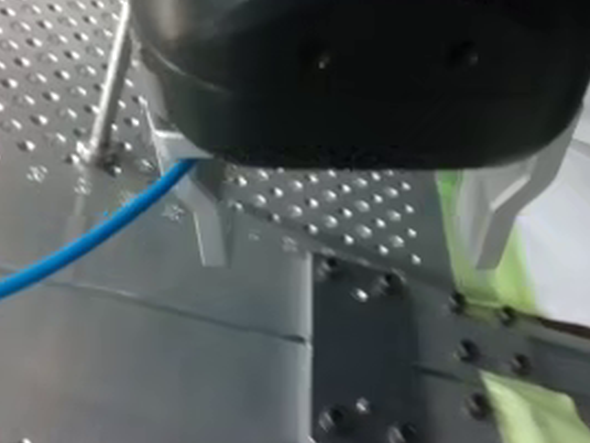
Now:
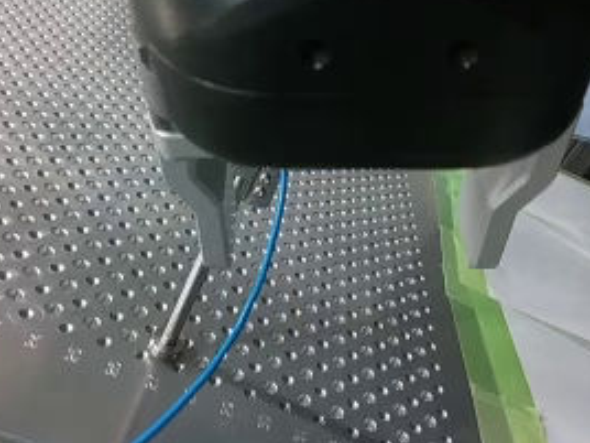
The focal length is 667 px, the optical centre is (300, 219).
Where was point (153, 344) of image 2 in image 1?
[82, 148]
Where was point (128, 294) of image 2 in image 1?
[51, 96]
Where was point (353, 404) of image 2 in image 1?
[311, 202]
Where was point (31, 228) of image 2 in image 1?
out of view
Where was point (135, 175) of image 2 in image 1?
out of view
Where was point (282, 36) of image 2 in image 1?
on the gripper
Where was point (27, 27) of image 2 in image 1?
out of view
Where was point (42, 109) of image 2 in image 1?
out of view
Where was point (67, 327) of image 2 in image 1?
out of view
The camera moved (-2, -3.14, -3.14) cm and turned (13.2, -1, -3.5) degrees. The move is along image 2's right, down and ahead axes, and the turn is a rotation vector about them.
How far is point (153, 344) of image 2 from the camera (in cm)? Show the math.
In image 1: (82, 148)
Lens distortion: small
Without the rotation = (82, 148) rotated by (-13.2, 1, 3.5) degrees = (95, 289)
Shift in x = 95 - 153 = -58 px
Pixels from centre = 95 - 300 = -205 px
Depth = (focal length × move right - pixels from centre × move ahead) / shift = (667 × (-2) - (-205) × (-3.14)) / (-58) = (-1334 - 643.7) / (-58) = -1977.7 / (-58) = 34.1 cm
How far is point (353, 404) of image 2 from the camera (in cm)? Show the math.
In image 1: (311, 202)
Lens distortion: small
Without the rotation = (311, 202) rotated by (-13.2, 1, 3.5) degrees = (319, 359)
Shift in y = 359 - 404 = -45 px
Pixels from centre = 359 - 219 = 140 px
Depth = (focal length × move down - pixels from centre × move ahead) / shift = (667 × (-3.14) - 140 × (-3.14)) / (-45) = (-2094.38 - (-439.6)) / (-45) = -1654.78 / (-45) = 36.8 cm
